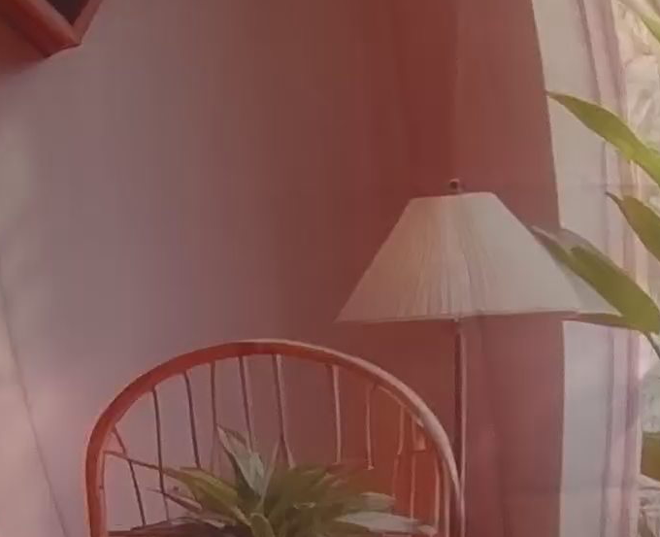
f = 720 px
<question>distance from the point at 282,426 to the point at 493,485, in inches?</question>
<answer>around 9.2 in</answer>
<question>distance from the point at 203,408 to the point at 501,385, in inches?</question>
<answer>around 12.1 in</answer>
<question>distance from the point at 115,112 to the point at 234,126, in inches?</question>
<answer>around 4.9 in</answer>
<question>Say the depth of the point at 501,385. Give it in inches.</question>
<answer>around 28.5 in</answer>
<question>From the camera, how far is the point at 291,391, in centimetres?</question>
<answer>around 72.8 cm</answer>
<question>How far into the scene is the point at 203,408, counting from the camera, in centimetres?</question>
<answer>around 73.3 cm</answer>
